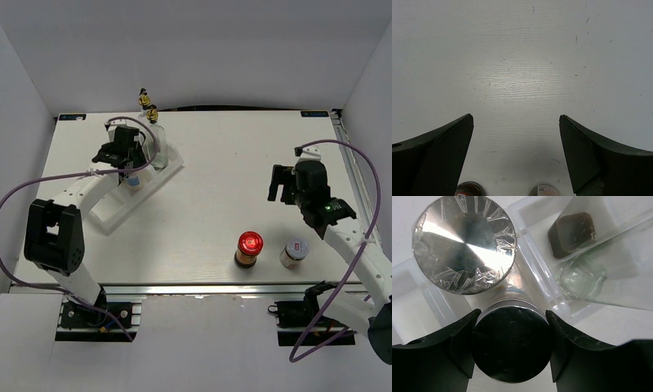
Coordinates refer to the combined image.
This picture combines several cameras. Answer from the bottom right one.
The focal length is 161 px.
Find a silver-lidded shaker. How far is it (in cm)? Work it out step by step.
Position in the image: (465, 245)
Edges: (412, 245), (516, 245)
Span in the image = 516 - 412 = 104 px
Actual span ≈ 6.7 cm
Depth = focal length * actual span / span in the image = 161 * 6.7 / 104 = 10.4 cm
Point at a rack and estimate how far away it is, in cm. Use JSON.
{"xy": [532, 273], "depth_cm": 18.5}
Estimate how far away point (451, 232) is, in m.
0.103
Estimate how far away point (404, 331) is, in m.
0.251
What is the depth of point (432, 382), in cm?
7.0
